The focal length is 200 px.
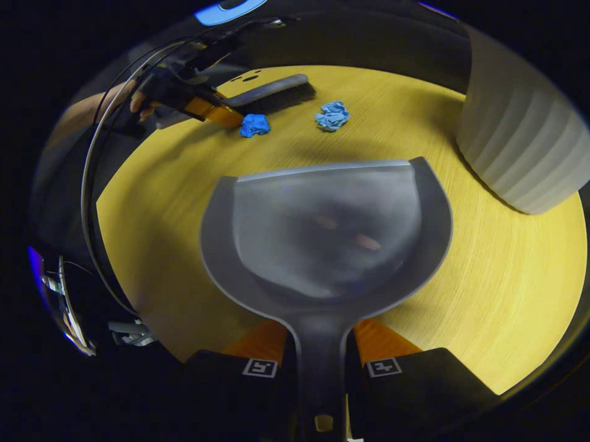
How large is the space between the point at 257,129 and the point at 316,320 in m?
0.27

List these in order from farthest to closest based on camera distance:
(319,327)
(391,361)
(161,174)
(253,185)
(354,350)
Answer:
(161,174)
(253,185)
(319,327)
(354,350)
(391,361)

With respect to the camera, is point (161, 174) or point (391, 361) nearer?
point (391, 361)

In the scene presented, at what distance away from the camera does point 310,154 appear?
218 millimetres

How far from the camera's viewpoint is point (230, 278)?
5.70 inches

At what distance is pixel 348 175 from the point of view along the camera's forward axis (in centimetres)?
17.3

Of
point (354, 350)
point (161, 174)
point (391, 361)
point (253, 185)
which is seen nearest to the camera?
point (391, 361)

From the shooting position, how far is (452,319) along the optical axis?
0.331ft

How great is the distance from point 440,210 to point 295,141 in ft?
0.63

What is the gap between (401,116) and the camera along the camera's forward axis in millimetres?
219

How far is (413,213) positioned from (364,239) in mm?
53

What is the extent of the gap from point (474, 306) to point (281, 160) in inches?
10.48

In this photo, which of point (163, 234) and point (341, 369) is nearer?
point (341, 369)

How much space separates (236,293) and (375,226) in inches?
4.98

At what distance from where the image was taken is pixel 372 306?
10.9cm

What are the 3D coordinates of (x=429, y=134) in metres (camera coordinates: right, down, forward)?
(0.175, -0.135, 0.192)

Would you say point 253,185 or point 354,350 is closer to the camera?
point 354,350

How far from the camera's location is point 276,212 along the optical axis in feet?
0.60

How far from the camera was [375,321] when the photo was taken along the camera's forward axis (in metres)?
0.11

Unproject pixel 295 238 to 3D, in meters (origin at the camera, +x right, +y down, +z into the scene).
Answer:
(0.001, 0.017, 0.171)

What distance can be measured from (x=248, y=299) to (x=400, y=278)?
0.11 meters

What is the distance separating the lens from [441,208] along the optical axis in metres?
0.13

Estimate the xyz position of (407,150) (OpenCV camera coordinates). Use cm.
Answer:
(12.8, -9.5, 18.7)
